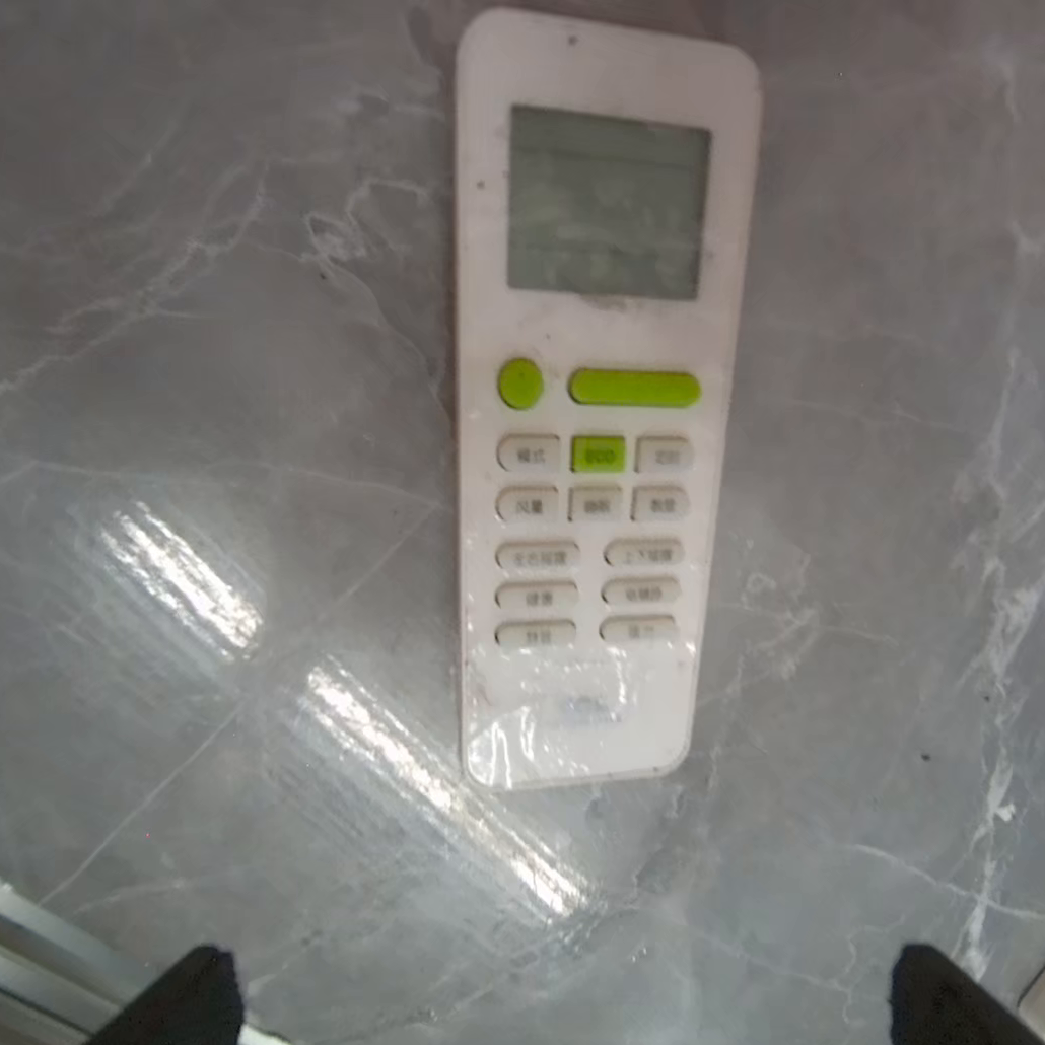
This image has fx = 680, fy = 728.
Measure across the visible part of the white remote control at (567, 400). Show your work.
Physical size ≈ 5.5 cm
Edge pixels: (459, 397), (727, 406)
Apparent size = √((727 − 459)² + (406 − 397)²) = 268 px
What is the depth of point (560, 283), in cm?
12.6
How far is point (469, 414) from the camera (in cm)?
13.0
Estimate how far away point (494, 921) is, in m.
0.19
